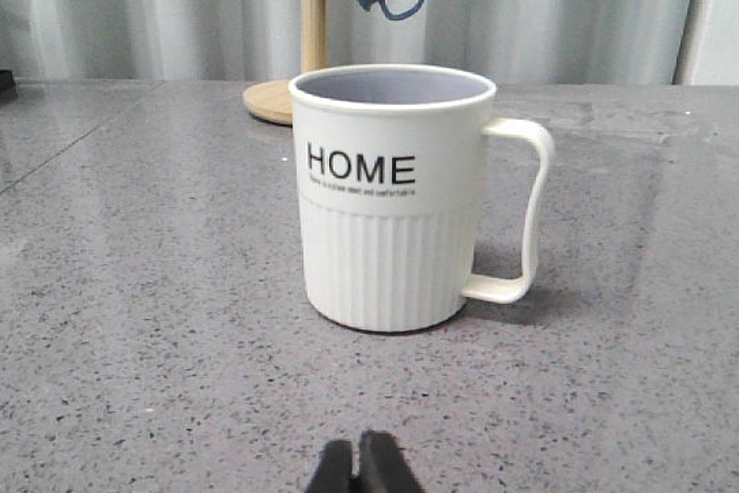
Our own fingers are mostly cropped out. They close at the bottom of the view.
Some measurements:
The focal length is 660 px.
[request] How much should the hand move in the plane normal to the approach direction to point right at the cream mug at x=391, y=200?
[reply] 1.0 cm right, then 2.2 cm up
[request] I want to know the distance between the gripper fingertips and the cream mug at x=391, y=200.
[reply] About 14.7 cm
